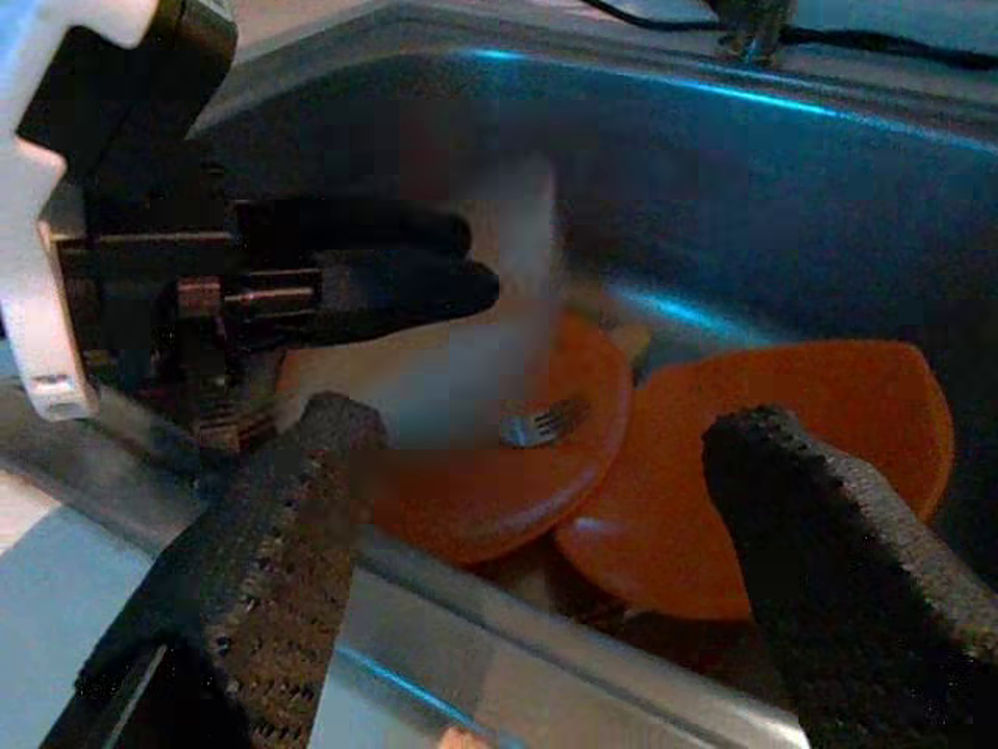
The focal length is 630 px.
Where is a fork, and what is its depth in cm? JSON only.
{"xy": [541, 428], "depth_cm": 37.7}
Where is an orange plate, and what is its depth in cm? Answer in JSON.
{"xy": [646, 537], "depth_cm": 32.1}
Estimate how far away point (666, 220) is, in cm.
42.7
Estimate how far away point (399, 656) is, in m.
0.126
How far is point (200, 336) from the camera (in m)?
0.139
